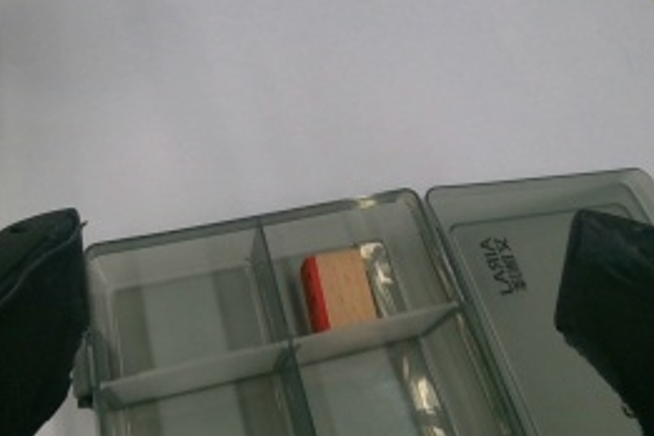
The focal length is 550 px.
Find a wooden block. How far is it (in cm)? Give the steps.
Pixel: (339, 299)
Edge pixels: (308, 294), (367, 283)
Size in the image = sqrt((367 - 308)^2 + (294 - 283)^2) = 60 px
Real size ≈ 2.5 cm
Depth = focal length * real size / size in the image = 550 * 2.5 / 60 = 22.9 cm
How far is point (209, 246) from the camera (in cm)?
21.3
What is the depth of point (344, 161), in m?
0.270
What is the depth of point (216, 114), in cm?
27.6
